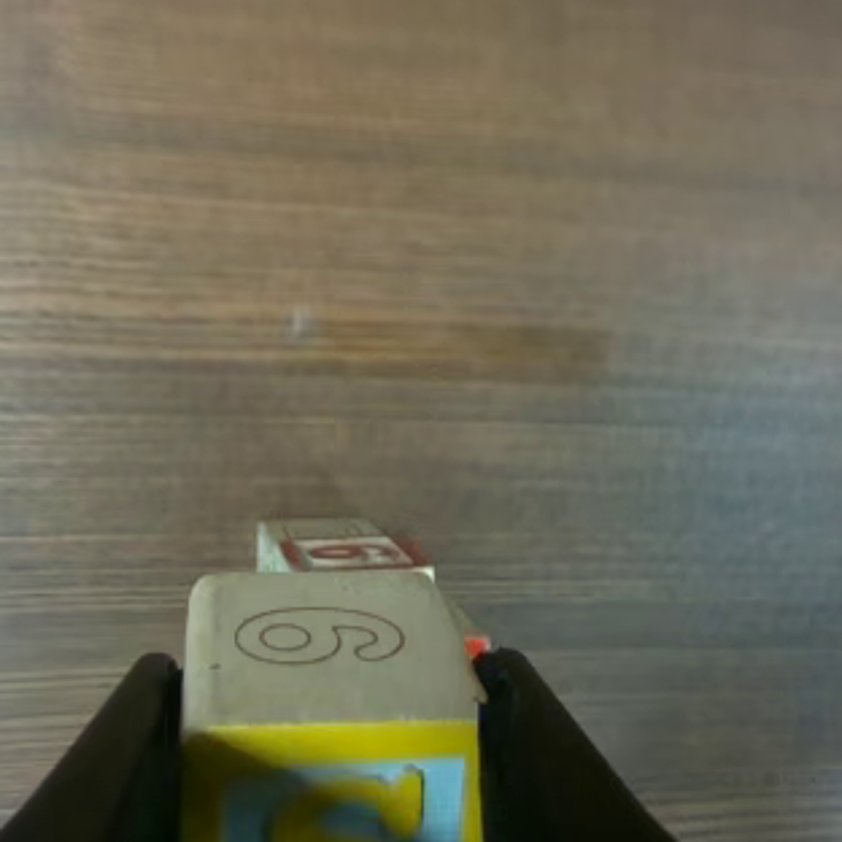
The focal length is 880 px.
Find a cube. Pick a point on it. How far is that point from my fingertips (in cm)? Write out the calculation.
Where the fingertips would meet: at (328, 704), depth ≈ 9.5 cm
Cube: at (330, 686), depth ≈ 8.5 cm
Ahead = object depth - fingertip depth = 8.5 - 9.5 = -1.0 cm
Right of the fingertips ≈ 0.0 cm
Down from the fingertips ≈ -0.5 cm
Distance = √(ahead² + right² + down²) = √((-1.0)² + 0.0² + (-0.5)²) = 1.1 cm
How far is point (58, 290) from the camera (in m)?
0.22
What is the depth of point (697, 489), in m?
0.25
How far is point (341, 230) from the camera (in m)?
0.23
